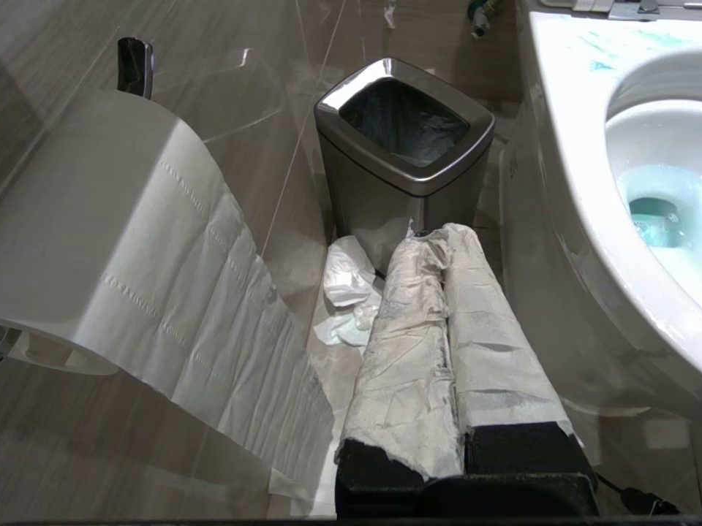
From point (527, 173) to the bin at (404, 138) it is 21 centimetres.
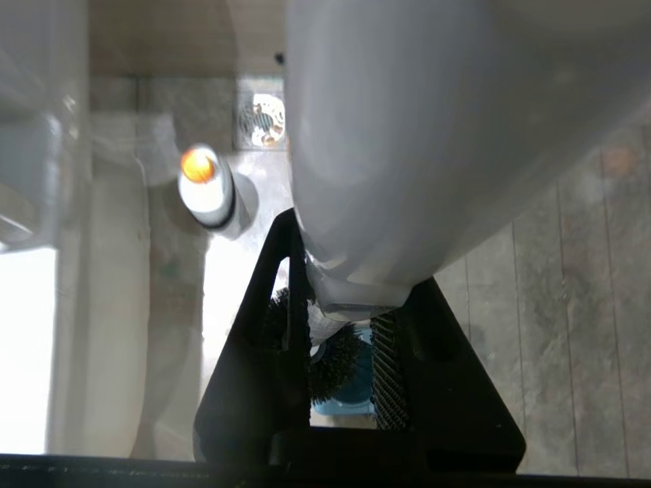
From the orange cap at (197, 165) to point (129, 430) it is 40 centimetres.
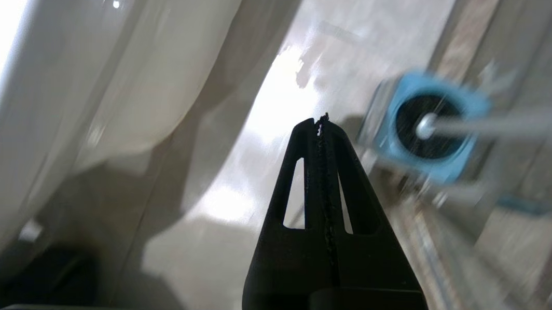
From point (119, 248) to the holder at (464, 99) it is 57 centimetres.
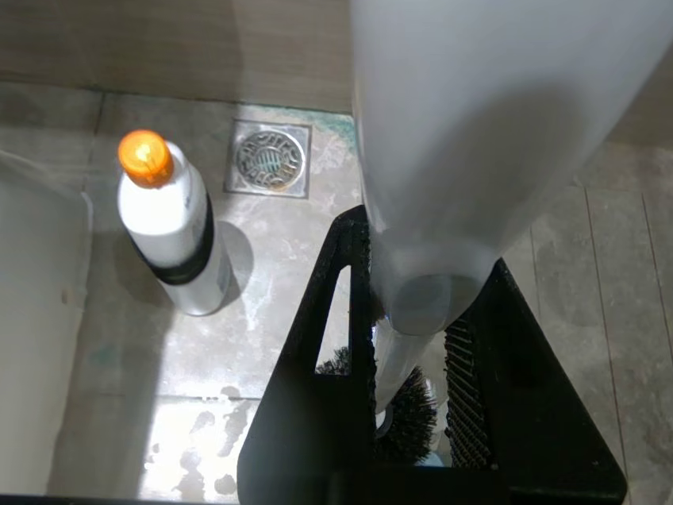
From the floor drain at (268, 157) to point (562, 225) it is 39 centimetres.
